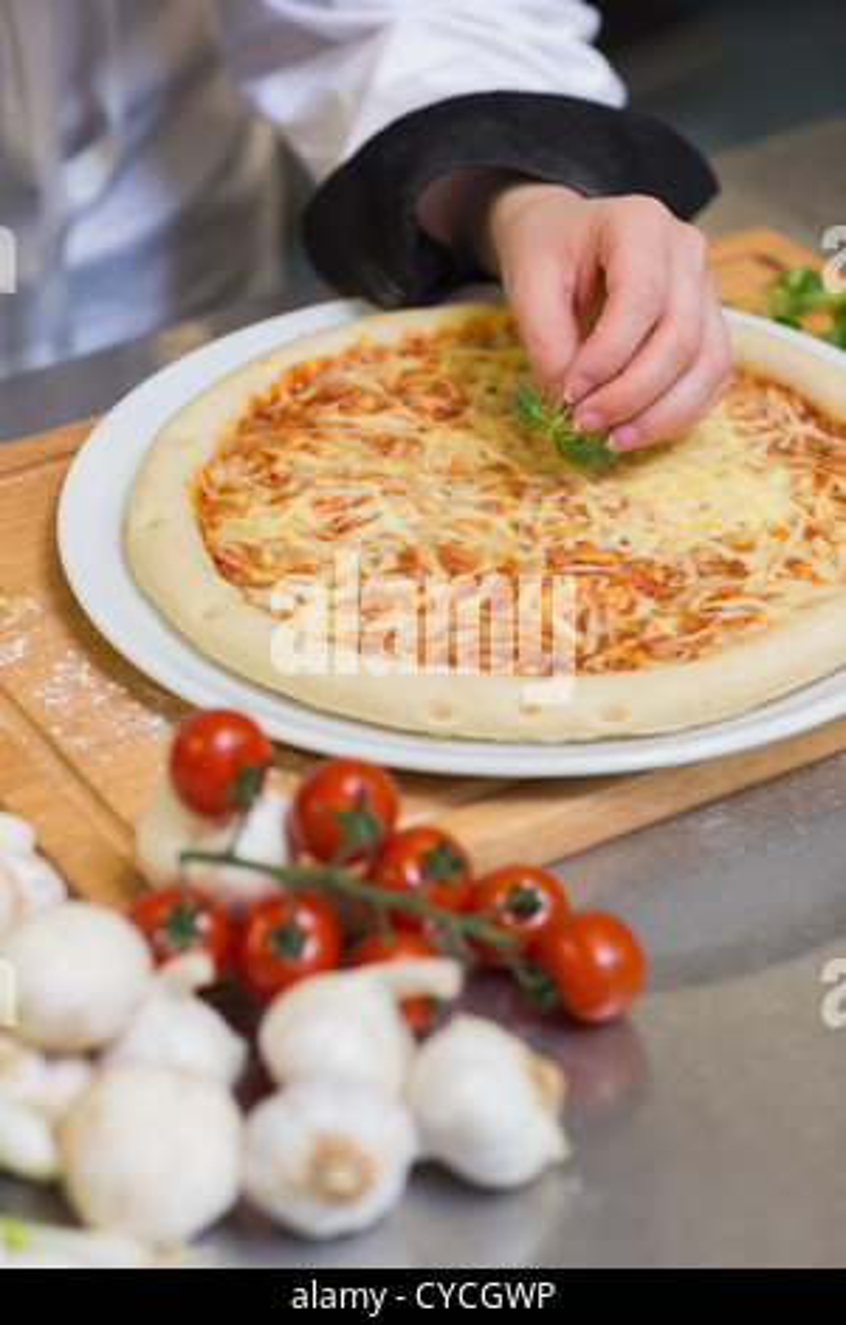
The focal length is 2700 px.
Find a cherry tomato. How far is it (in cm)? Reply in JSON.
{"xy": [593, 965], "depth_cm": 69.4}
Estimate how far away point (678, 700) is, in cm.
76.1
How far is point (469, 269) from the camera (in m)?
1.03
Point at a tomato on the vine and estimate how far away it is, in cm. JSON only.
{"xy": [345, 810], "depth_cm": 69.3}
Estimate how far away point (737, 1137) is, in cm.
68.1
